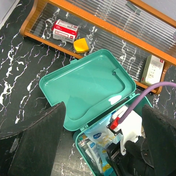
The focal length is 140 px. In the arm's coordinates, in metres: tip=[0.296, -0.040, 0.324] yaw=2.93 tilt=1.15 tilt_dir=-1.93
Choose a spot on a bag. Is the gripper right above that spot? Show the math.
Bag: at (99, 135)
Going straight down, the gripper lands at: (76, 117)
Offset right in the picture ≈ 0.064 m
Offset up in the picture ≈ -0.041 m
Picture right, in the arm's axes = (cos(yaw), sin(yaw)) = (cos(2.93), sin(2.93)) = (-0.978, 0.210)
Picture up, in the arm's axes = (-sin(yaw), cos(yaw)) = (-0.210, -0.978)
Move = offset right · picture right + offset up · picture up = 0.064 · (-0.978, 0.210) + (-0.041) · (-0.210, -0.978) = (-0.054, 0.054) m
New position = tip + move = (0.296, -0.040) + (-0.054, 0.054) = (0.242, 0.014) m
Distance to move = √((-0.054)² + 0.054²) = 0.076 m
Lined up (within 0.02 m)? 0.076 ≥ 0.02, so no
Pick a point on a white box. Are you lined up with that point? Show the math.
White box: at (153, 69)
Going straight down, the gripper lands at: (76, 117)
Offset right in the picture ≈ 0.266 m
Offset up in the picture ≈ 0.175 m
Picture right, in the arm's axes = (cos(yaw), sin(yaw)) = (cos(2.93), sin(2.93)) = (-0.978, 0.210)
Picture up, in the arm's axes = (-sin(yaw), cos(yaw)) = (-0.210, -0.978)
Move = offset right · picture right + offset up · picture up = 0.266 · (-0.978, 0.210) + 0.175 · (-0.210, -0.978) = (-0.297, -0.115) m
New position = tip + move = (0.296, -0.040) + (-0.297, -0.115) = (-0.001, -0.155) m
Distance to move = √((-0.297)² + (-0.115)²) = 0.318 m
Lined up (within 0.02 m)? 0.318 ≥ 0.02, so no
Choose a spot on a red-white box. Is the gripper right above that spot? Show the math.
Red-white box: at (65, 30)
Going straight down, the gripper lands at: (76, 117)
Offset right in the picture ≈ -0.043 m
Offset up in the picture ≈ 0.272 m
Picture right, in the arm's axes = (cos(yaw), sin(yaw)) = (cos(2.93), sin(2.93)) = (-0.978, 0.210)
Picture up, in the arm's axes = (-sin(yaw), cos(yaw)) = (-0.210, -0.978)
Move = offset right · picture right + offset up · picture up = -0.043 · (-0.978, 0.210) + 0.272 · (-0.210, -0.978) = (-0.015, -0.275) m
New position = tip + move = (0.296, -0.040) + (-0.015, -0.275) = (0.281, -0.315) m
Distance to move = √((-0.015)² + (-0.275)²) = 0.275 m
Lined up (within 0.02 m)? 0.275 ≥ 0.02, so no
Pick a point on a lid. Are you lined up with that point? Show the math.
Lid: at (88, 84)
Going straight down, the gripper lands at: (76, 117)
Offset right in the picture ≈ 0.032 m
Offset up in the picture ≈ 0.091 m
Picture right, in the arm's axes = (cos(yaw), sin(yaw)) = (cos(2.93), sin(2.93)) = (-0.978, 0.210)
Picture up, in the arm's axes = (-sin(yaw), cos(yaw)) = (-0.210, -0.978)
Move = offset right · picture right + offset up · picture up = 0.032 · (-0.978, 0.210) + 0.091 · (-0.210, -0.978) = (-0.050, -0.082) m
New position = tip + move = (0.296, -0.040) + (-0.050, -0.082) = (0.246, -0.122) m
Distance to move = √((-0.050)² + (-0.082)²) = 0.096 m
Lined up (within 0.02 m)? 0.096 ≥ 0.02, so no
